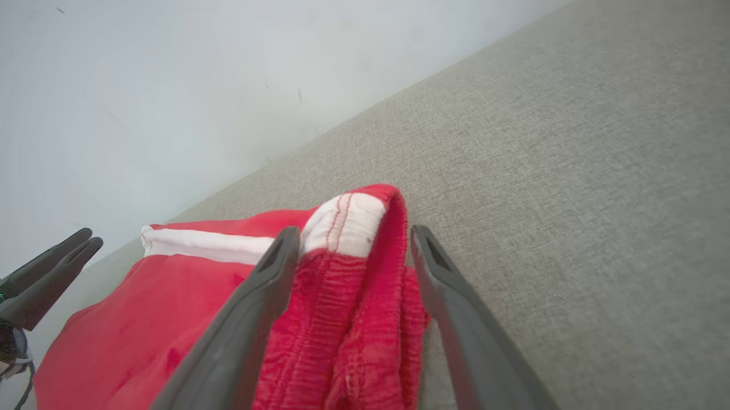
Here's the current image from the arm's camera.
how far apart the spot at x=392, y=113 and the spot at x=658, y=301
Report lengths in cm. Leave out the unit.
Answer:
19.5
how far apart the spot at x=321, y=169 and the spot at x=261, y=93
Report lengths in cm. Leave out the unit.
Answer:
23.5
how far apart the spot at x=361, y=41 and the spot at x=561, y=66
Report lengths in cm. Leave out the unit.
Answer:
25.5
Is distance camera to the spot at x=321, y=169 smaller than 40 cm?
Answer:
Yes
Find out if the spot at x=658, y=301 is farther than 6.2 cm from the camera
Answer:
Yes
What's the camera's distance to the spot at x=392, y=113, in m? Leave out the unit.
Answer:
0.225
